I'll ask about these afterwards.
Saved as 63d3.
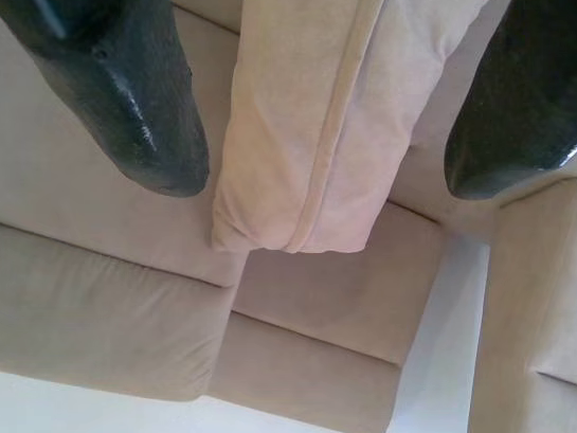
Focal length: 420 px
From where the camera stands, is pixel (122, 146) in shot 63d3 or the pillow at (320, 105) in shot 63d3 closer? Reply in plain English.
When pixel (122, 146) in shot 63d3 and the pillow at (320, 105) in shot 63d3 are compared by distance to the camera, the closer is pixel (122, 146) in shot 63d3.
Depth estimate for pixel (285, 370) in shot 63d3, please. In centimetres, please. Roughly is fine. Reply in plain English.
The range from the camera to pixel (285, 370) in shot 63d3 is 100cm.
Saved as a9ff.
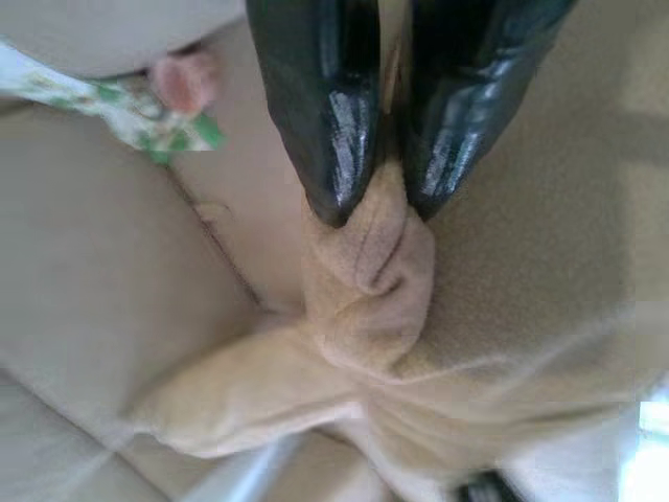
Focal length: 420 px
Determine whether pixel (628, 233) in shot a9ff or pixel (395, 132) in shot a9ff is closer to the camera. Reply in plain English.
In the depth comparison of pixel (628, 233) in shot a9ff and pixel (395, 132) in shot a9ff, the closer one is pixel (395, 132) in shot a9ff.
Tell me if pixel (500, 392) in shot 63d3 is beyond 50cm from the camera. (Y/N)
Y
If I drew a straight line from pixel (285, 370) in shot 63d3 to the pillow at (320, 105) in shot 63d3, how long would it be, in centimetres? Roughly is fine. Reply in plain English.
The distance separating pixel (285, 370) in shot 63d3 and the pillow at (320, 105) in shot 63d3 is roughly 71cm.
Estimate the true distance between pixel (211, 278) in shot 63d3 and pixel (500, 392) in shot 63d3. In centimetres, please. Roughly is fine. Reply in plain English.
The Euclidean distance from pixel (211, 278) in shot 63d3 to pixel (500, 392) in shot 63d3 measures 63cm.
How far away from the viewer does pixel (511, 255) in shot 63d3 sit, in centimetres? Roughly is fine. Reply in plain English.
Seen from the camera, pixel (511, 255) in shot 63d3 lies at a depth of 92cm.
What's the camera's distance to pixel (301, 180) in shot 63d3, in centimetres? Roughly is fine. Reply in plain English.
From the lens, pixel (301, 180) in shot 63d3 is about 55cm away.
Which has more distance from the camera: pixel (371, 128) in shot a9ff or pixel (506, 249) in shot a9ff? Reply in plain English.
For pixel (506, 249) in shot a9ff versus pixel (371, 128) in shot a9ff, the deeper object is pixel (506, 249) in shot a9ff.
